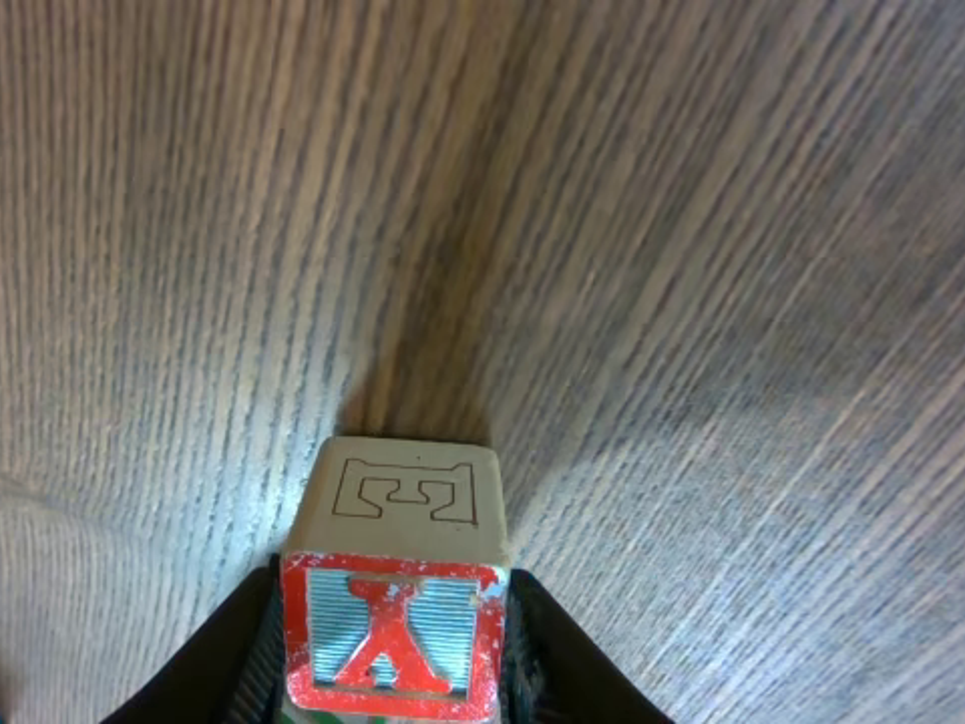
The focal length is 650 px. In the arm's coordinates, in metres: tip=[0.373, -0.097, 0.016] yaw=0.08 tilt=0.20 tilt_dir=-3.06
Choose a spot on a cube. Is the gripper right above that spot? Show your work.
Cube: pixel (397, 566)
Going straight down, the gripper lands at: (392, 599)
Gap right in the image ~ 0.002 m
Gap up in the image ~ 0.013 m
Image right, in the arm's axes = (cos(yaw), sin(yaw)) = (cos(0.08), sin(0.08)) = (0.997, 0.080)
Image up, in the arm's axes = (-sin(yaw), cos(yaw)) = (-0.080, 0.997)
Move = gap right * image right + gap up * image up = 0.002 * (0.997, 0.080) + 0.013 * (-0.080, 0.997) = (0.001, 0.013) m
Goal = tip + move = (0.373, -0.097) + (0.001, 0.013) = (0.374, -0.084) m
Distance to move = sqrt(0.001**2 + 0.013**2) = 0.013 m
Lined up (within 0.02 m)? 0.013 < 0.02, so yes
